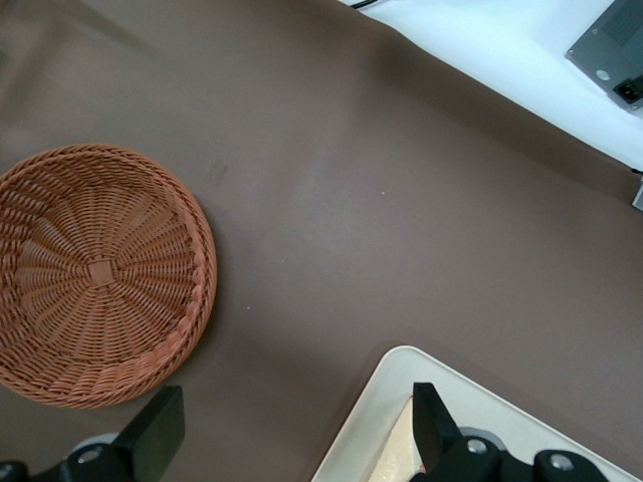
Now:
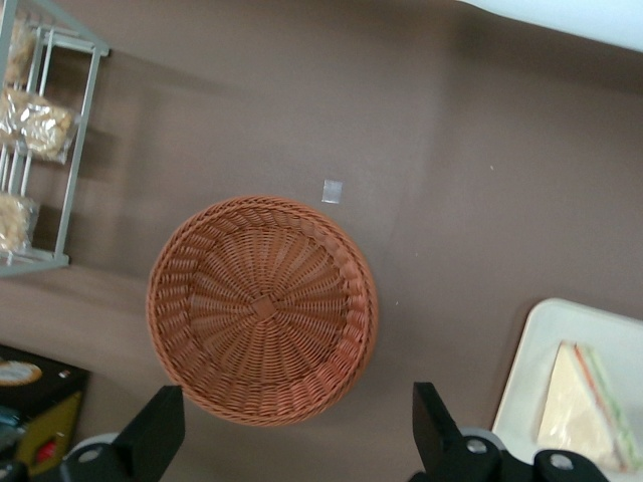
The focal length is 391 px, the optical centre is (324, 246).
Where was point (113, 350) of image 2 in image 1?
out of view
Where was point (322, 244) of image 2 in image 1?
[184, 222]
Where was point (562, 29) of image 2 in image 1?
[480, 81]
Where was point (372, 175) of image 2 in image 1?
[260, 167]
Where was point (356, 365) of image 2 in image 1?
[171, 357]
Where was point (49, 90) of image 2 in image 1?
out of view
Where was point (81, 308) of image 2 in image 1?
out of view
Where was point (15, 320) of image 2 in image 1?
out of view
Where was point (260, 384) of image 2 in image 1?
[71, 358]
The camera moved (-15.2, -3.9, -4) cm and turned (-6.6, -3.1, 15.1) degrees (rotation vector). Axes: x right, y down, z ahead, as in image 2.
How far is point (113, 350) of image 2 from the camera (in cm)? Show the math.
Same point in image 1: out of view, so can't triangulate
Depth by eye ≈ 56.2 cm
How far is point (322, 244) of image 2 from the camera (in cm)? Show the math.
Same point in image 1: (184, 222)
Lens distortion: small
Corrected for the turn = (184, 222) rotated by (6.6, 3.1, -15.1) degrees = (199, 212)
Shift in x = 199 - 322 = -123 px
Pixels from centre = 199 - 324 = -125 px
Depth = (focal length · move right - pixels from centre · move ahead) / shift = (391 · (-15.2) - (-125) · (-4)) / (-123) = (-5943.2 - 500) / (-123) = -6443.2 / (-123) = 52.4 cm
